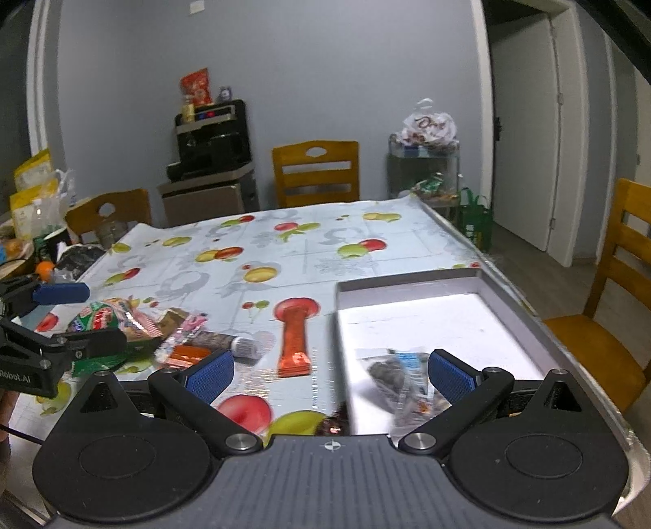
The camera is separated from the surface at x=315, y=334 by 344 millimeters.
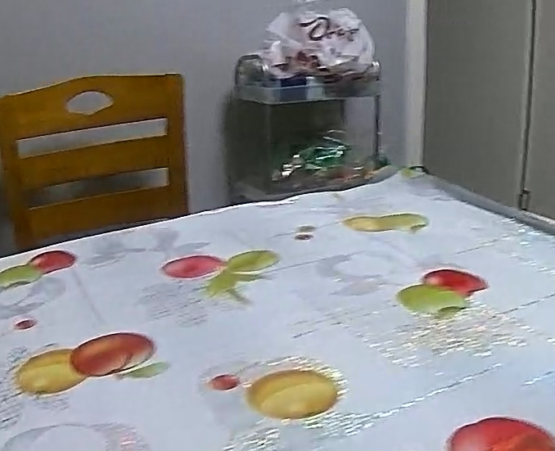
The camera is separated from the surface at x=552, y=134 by 2407 millimeters.
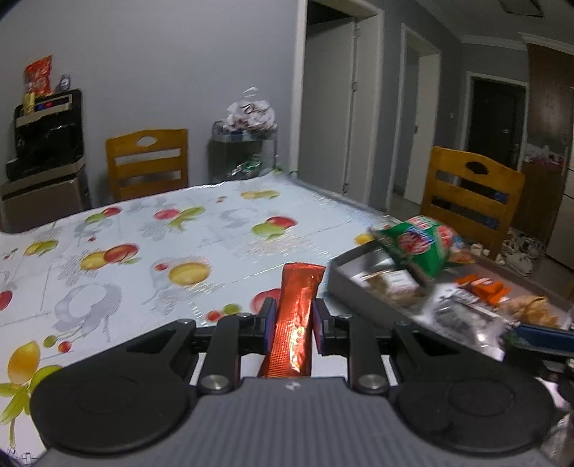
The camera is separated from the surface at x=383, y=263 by 355 millimeters.
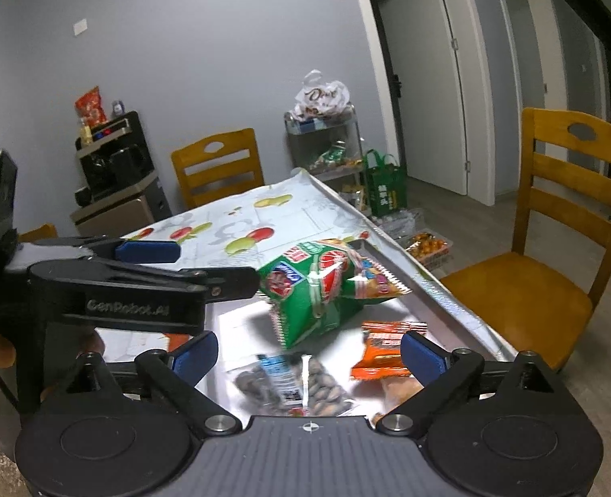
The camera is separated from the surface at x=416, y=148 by 2695 millimeters.
